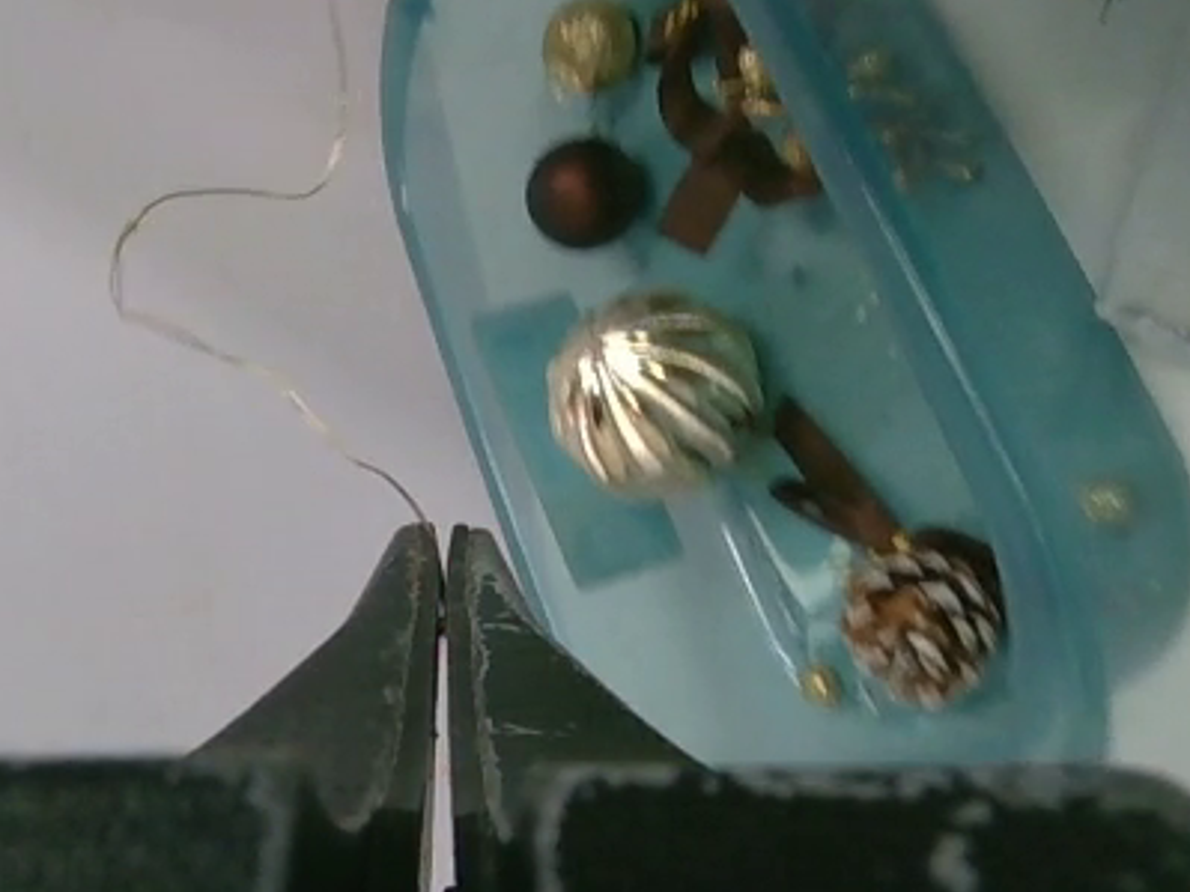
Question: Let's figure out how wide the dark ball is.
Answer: 1.8 inches

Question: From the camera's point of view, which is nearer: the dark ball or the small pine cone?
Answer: The small pine cone

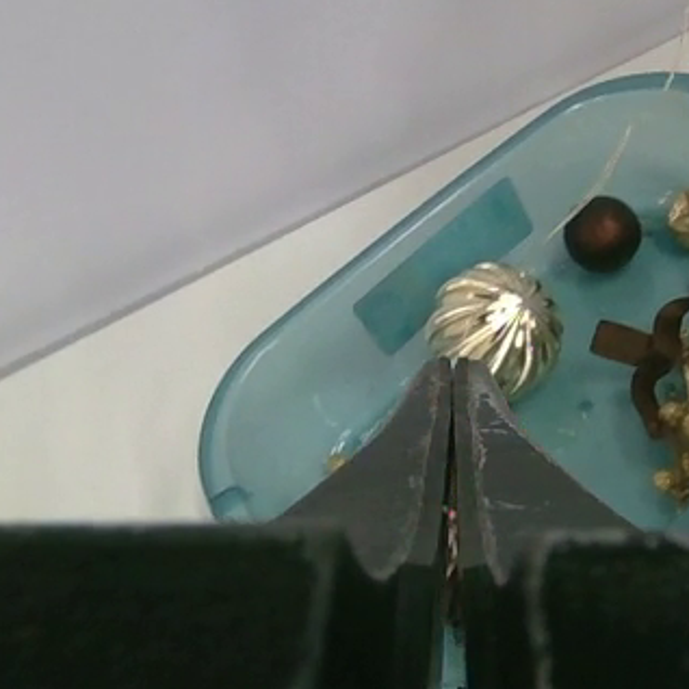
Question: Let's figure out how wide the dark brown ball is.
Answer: 1.8 inches

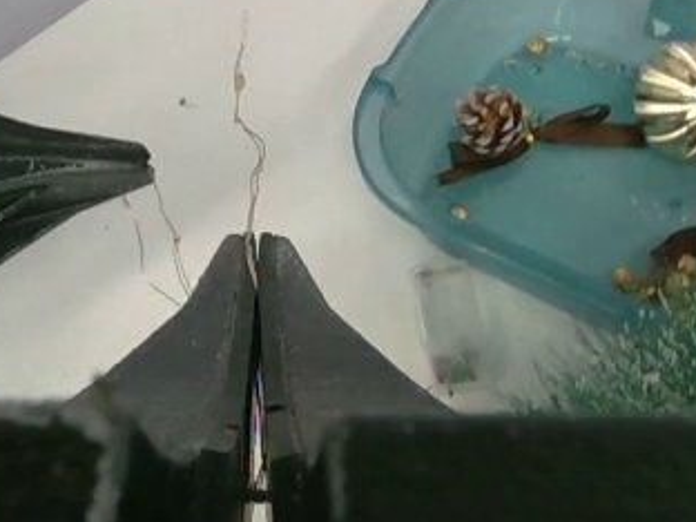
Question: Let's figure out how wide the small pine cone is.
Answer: 1.7 inches

